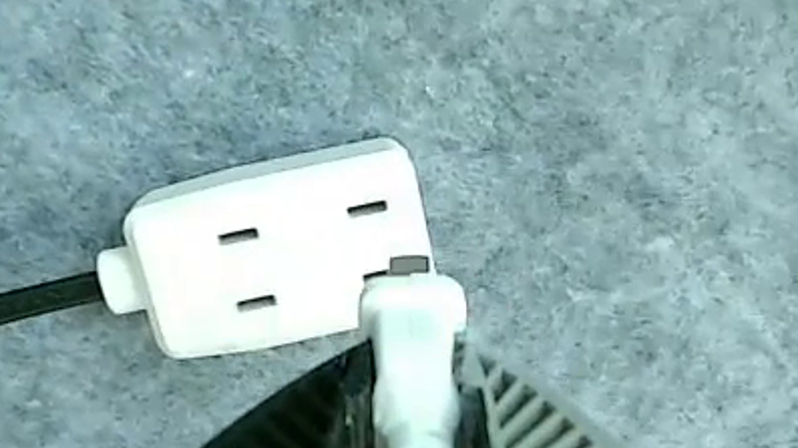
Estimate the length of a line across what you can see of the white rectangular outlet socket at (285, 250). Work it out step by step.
Actual span ≈ 5.7 cm
Endpoints: (100, 289), (425, 221)
Span in pixels = √((425 - 100)² + (289 - 221)²) = 332 px
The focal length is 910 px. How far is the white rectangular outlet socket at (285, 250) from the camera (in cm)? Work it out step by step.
Depth = focal length · actual span / span in pixels = 910 · 5.7 / 332 = 15.6 cm
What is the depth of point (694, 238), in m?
0.185
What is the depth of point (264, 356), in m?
0.180
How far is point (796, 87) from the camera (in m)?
0.177
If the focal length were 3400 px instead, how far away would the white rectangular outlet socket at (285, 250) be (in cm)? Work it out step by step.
Depth = focal length · actual span / span in pixels = 3400 · 5.7 / 332 = 58.4 cm
